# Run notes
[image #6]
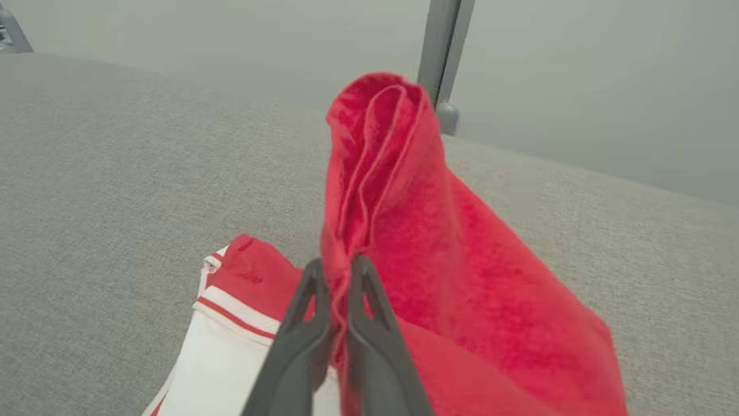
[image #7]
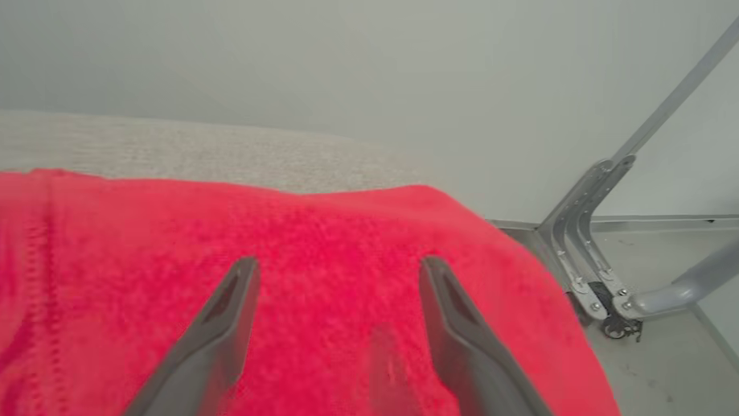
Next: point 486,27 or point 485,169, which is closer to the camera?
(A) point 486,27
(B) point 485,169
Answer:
(A) point 486,27
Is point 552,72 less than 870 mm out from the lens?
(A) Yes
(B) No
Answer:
(A) Yes
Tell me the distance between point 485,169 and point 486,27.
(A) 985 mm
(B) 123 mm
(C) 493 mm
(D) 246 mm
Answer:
(D) 246 mm
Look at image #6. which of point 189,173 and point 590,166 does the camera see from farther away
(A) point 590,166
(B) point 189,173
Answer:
(A) point 590,166
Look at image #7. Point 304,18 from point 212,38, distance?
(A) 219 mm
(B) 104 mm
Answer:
(B) 104 mm
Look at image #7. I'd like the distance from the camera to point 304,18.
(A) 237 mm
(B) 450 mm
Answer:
(B) 450 mm
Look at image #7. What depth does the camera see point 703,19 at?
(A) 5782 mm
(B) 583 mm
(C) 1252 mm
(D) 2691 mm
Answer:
(B) 583 mm
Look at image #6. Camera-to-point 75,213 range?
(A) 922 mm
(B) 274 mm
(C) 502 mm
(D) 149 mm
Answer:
(B) 274 mm
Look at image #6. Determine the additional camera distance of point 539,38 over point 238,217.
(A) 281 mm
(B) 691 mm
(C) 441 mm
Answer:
(A) 281 mm
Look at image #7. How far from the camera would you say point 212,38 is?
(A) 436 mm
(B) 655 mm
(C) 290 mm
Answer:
(A) 436 mm
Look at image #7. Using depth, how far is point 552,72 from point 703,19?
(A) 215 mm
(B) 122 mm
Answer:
(A) 215 mm
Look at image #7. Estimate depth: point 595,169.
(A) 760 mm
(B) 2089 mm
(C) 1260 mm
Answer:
(A) 760 mm
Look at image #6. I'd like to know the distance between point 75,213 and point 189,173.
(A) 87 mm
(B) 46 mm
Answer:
(A) 87 mm
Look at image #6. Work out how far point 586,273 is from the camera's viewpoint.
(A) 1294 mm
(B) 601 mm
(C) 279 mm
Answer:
(C) 279 mm
